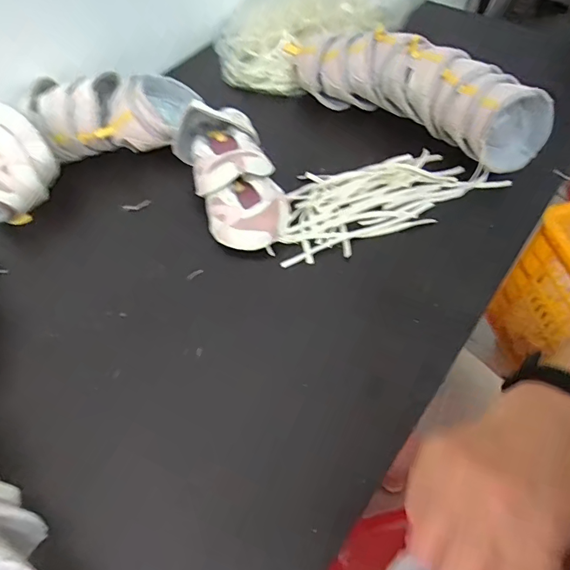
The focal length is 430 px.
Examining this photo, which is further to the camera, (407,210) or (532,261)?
(532,261)

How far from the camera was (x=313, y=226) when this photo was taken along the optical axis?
0.510m

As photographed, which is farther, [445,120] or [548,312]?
[548,312]

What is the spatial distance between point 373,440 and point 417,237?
0.792ft

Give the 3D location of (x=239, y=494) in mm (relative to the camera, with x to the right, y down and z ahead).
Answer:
(-39, 181, 372)

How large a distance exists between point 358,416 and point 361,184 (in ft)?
0.941

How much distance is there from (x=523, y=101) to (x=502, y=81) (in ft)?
0.120

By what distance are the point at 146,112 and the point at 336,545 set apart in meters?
0.526

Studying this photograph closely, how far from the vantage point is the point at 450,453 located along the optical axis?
220mm

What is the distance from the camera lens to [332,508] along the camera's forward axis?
369 millimetres

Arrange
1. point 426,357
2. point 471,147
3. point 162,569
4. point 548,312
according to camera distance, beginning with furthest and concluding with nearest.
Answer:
point 548,312, point 471,147, point 426,357, point 162,569

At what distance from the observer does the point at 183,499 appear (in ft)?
1.199

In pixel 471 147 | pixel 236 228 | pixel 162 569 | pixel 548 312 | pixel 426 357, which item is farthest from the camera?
pixel 548 312

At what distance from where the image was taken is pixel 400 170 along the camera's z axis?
0.536 m

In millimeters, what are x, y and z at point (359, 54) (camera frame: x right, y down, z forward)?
(100, -307, 576)

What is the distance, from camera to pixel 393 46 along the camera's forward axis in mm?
573

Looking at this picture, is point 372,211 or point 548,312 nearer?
point 372,211

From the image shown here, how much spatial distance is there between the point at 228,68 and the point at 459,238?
449 mm

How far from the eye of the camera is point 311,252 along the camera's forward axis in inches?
19.26

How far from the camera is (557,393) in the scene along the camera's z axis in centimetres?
26.9

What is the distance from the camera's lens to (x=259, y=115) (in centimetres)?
69.8

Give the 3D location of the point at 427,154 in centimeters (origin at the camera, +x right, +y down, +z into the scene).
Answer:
(18.4, -16.8, 55.2)

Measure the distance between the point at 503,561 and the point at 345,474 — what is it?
204 millimetres
